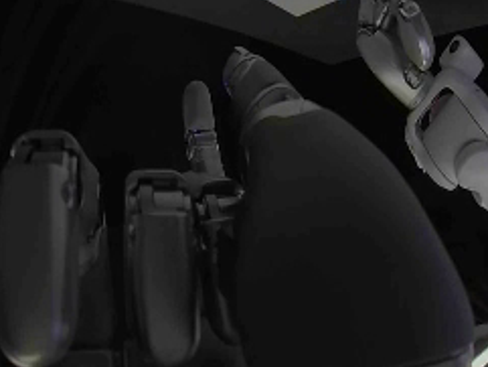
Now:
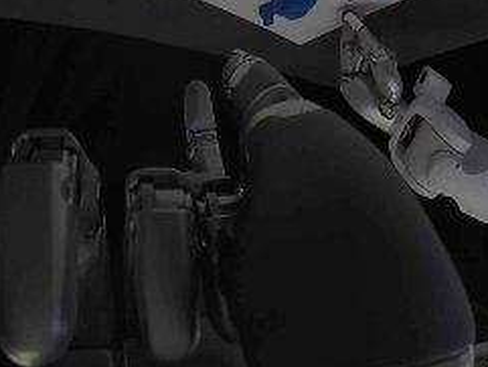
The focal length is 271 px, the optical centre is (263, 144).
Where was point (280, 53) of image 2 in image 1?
[277, 23]
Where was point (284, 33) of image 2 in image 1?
[281, 3]
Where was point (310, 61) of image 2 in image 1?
[309, 32]
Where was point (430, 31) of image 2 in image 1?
[429, 10]
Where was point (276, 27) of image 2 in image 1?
out of view
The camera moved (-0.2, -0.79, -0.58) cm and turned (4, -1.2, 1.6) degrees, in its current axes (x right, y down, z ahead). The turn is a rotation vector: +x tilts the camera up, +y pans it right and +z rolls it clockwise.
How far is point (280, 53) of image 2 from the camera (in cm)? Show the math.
Match in image 1: (277, 23)
Lens distortion: too large to triangulate
Depth: about 54.3 cm
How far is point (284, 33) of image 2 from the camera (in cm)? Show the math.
Match in image 1: (281, 3)
Lens distortion: too large to triangulate
Depth: about 45.3 cm
